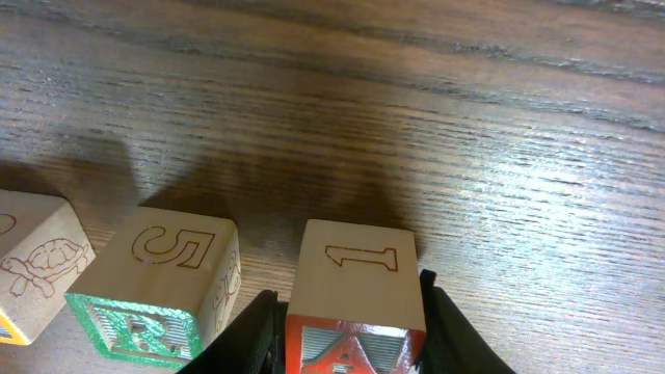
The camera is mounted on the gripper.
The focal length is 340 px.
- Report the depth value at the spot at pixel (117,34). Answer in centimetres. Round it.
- 7 centimetres
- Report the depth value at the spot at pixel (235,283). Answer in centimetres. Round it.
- 10 centimetres
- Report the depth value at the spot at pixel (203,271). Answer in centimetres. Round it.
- 8 centimetres
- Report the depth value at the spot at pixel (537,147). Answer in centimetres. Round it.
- 7 centimetres
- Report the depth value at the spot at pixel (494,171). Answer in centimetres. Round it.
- 8 centimetres
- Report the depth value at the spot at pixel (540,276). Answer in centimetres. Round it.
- 10 centimetres
